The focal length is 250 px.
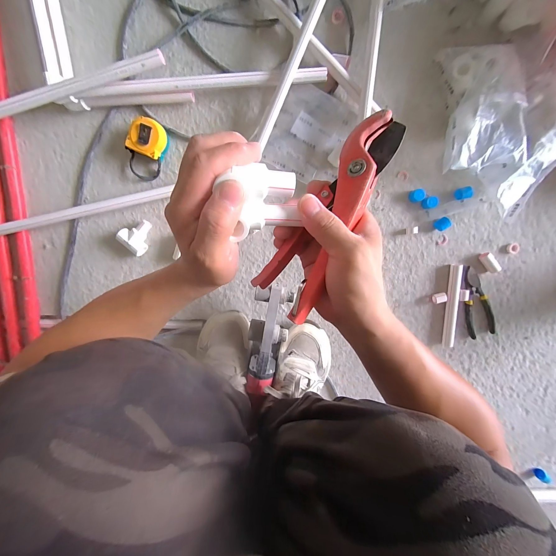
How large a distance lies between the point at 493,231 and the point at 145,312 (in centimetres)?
64.7

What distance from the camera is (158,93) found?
1.421 ft

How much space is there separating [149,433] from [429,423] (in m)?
0.181

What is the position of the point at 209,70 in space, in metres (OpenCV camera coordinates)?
(-0.127, -0.388, 0.464)

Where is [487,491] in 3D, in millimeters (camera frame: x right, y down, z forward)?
(106, 109, 126)

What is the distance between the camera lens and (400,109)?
469 mm

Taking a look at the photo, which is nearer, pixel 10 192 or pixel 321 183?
pixel 321 183

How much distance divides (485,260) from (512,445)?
1.554 ft

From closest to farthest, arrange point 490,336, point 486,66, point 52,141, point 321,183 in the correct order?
point 321,183 → point 486,66 → point 52,141 → point 490,336

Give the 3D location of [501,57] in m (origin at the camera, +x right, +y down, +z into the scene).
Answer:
(0.372, -0.367, 0.414)

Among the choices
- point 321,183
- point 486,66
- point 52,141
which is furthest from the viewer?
point 52,141

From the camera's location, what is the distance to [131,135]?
44.9 cm

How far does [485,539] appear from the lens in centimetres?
11.1

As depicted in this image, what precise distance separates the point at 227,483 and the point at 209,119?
55.2 centimetres

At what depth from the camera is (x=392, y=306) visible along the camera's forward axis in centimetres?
54.2

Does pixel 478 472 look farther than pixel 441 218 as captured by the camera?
No

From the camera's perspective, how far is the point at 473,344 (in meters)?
0.558

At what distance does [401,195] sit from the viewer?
19.89 inches

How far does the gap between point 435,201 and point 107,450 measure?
0.572 metres

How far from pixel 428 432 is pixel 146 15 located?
724mm

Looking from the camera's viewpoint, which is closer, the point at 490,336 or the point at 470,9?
the point at 470,9

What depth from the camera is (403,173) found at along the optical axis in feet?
1.622

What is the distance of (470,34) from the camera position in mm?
452
